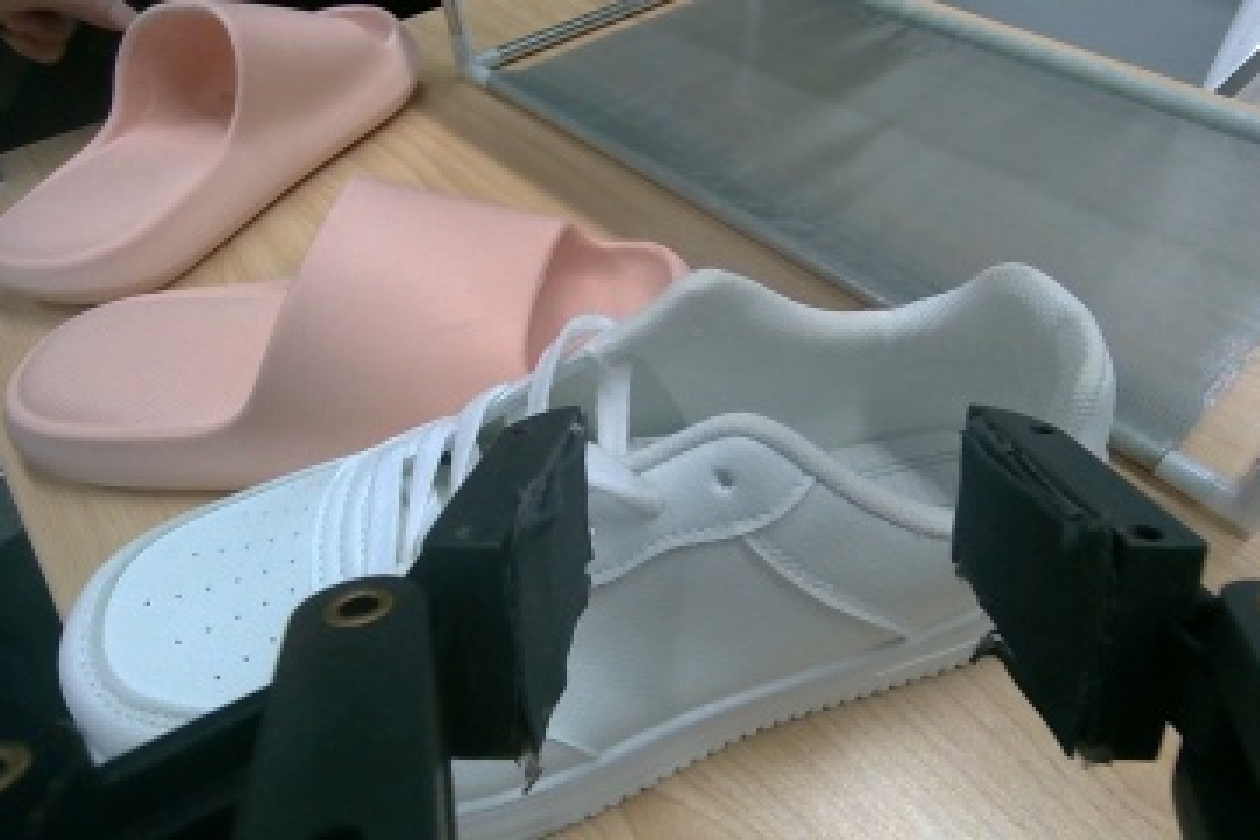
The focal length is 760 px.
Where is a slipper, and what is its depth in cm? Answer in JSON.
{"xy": [197, 390], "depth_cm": 26.9}
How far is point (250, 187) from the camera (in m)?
0.377
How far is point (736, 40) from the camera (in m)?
0.500
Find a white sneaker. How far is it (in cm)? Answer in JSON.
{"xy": [789, 512], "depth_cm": 15.6}
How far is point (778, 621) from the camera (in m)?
0.172
